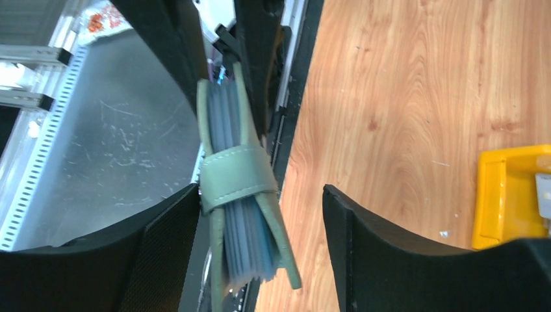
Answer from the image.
Operator: How much distance separates the camera from the point at (169, 148)? Give it in inches. No need to be exact.
Robot: 19
Operator: At what distance from the camera does the point at (341, 112) appear? Give it in inches. No need to be exact.
Robot: 17
Operator: Compute the depth of the point at (448, 28) in camera coordinates. Give it in inches. No need to be exact.
Robot: 17
Operator: In this picture, how far from the camera is the point at (425, 36)? Give it in inches. No need to be exact.
Robot: 17
